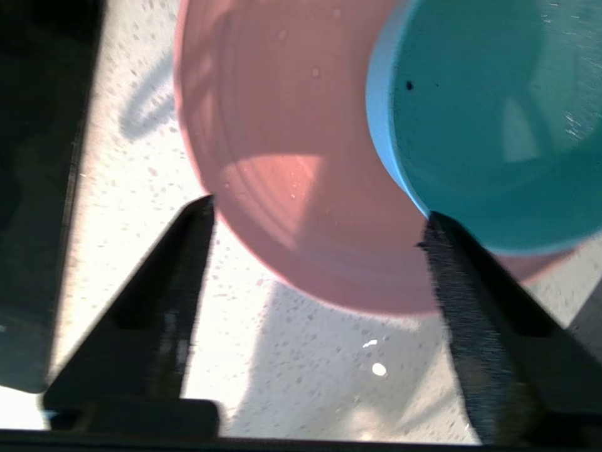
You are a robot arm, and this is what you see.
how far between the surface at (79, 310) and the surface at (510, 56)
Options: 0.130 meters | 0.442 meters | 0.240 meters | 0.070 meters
0.240 meters
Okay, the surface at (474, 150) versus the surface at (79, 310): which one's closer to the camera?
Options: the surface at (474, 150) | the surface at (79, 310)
the surface at (474, 150)
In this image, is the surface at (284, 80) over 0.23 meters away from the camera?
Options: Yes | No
No
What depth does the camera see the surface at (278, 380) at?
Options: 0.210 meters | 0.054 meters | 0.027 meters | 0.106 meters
0.210 meters
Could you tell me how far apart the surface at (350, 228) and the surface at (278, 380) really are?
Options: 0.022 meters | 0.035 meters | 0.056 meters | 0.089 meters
0.089 meters
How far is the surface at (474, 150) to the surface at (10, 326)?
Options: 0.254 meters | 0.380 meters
0.254 meters
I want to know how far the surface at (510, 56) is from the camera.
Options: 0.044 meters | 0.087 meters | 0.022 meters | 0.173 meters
0.173 meters
